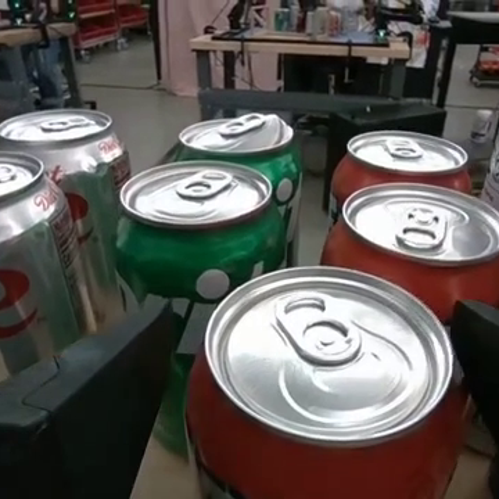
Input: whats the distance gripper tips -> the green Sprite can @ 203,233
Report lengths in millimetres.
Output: 55 millimetres
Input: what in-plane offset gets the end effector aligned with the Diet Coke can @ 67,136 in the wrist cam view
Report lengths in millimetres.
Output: 113 millimetres left, then 29 millimetres up
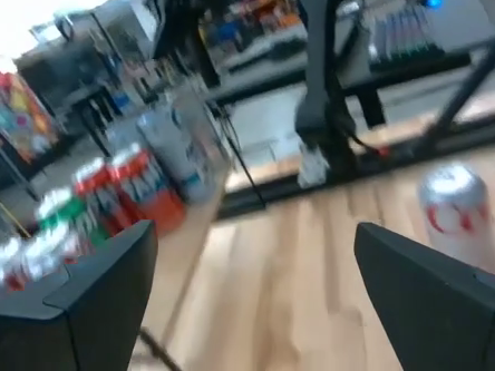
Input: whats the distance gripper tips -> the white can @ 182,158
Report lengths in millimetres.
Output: 420 millimetres
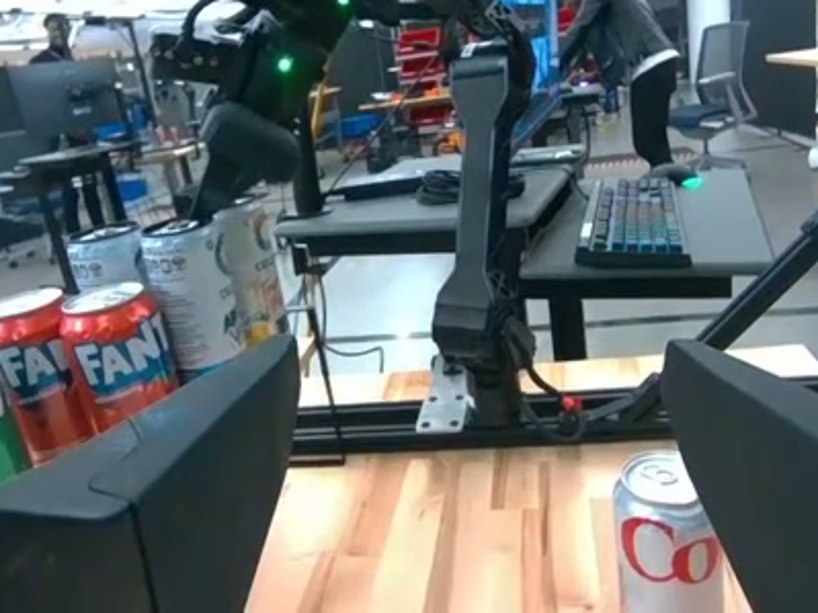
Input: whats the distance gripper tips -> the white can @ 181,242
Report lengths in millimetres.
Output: 419 millimetres
